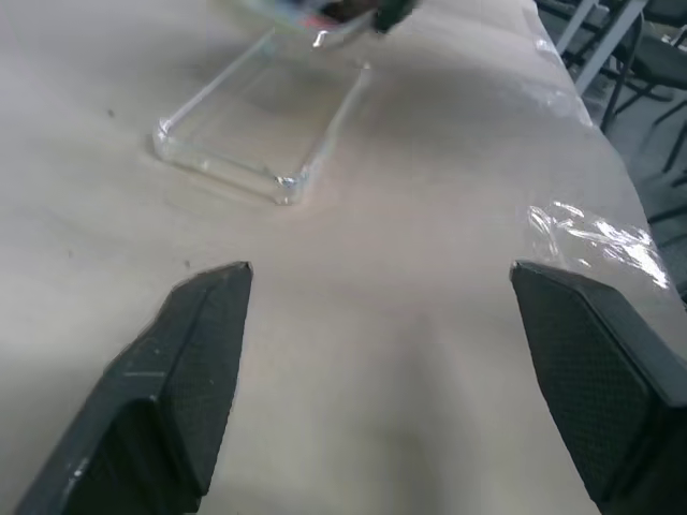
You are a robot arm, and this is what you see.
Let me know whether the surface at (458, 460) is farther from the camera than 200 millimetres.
no
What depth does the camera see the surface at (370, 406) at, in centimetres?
10.8 centimetres
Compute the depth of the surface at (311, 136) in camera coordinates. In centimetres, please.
18.1 centimetres
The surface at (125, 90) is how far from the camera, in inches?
6.7 inches
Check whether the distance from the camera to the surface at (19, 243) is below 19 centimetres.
yes
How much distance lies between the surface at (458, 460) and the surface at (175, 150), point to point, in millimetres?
137 millimetres
